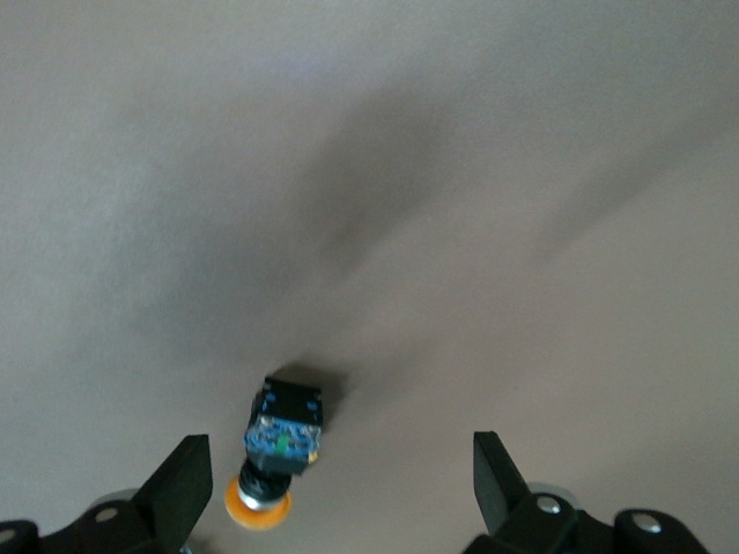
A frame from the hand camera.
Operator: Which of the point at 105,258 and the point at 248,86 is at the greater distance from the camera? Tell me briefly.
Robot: The point at 105,258, by depth.
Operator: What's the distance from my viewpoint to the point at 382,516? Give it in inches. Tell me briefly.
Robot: Maybe 12.2 in.
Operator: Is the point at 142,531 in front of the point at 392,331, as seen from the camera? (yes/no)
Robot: yes
